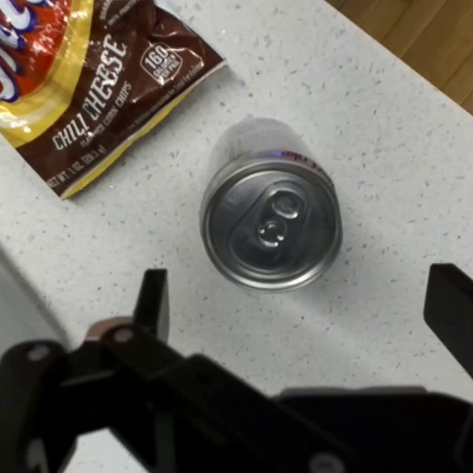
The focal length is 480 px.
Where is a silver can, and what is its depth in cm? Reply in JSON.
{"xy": [271, 224], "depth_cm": 17.6}
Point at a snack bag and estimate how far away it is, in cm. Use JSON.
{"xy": [75, 69], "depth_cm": 23.5}
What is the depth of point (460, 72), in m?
0.940
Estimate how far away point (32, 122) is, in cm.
24.9
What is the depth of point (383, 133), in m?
0.260
